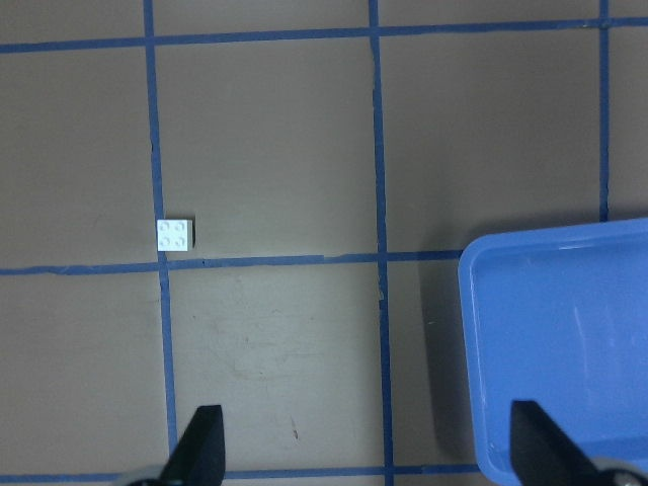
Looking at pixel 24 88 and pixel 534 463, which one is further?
pixel 24 88

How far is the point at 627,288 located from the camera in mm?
491

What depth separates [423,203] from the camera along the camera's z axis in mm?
489

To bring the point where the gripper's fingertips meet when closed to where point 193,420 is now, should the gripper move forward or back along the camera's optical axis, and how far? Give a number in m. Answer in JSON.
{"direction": "back", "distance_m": 0.026}

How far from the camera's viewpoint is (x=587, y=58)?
18.92 inches

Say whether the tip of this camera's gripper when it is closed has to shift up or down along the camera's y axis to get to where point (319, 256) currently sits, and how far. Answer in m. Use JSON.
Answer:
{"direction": "up", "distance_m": 0.045}

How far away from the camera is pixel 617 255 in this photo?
0.488 metres

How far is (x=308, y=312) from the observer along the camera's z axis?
0.494 meters

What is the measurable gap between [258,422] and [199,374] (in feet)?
0.266

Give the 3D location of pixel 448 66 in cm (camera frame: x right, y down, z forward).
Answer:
(12.4, -18.3, 48.1)

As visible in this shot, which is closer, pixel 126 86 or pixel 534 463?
pixel 534 463

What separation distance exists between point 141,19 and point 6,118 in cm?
17.3

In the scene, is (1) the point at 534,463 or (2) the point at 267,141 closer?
(1) the point at 534,463

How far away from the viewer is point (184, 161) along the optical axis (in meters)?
0.486

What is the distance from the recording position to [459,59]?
481 mm

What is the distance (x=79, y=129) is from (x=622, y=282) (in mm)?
587

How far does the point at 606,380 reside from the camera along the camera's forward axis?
497mm

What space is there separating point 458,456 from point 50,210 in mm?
503

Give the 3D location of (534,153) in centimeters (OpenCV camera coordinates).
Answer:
(21.5, -9.5, 48.6)

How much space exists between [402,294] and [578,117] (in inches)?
10.12

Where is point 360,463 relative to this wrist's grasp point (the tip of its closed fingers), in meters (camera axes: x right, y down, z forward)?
(0.024, 0.176, 0.342)

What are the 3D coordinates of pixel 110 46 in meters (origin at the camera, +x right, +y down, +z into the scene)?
(-0.221, -0.203, 0.479)

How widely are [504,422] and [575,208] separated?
0.238 meters

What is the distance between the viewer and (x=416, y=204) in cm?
48.9

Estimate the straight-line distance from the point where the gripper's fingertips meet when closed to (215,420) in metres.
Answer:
0.051
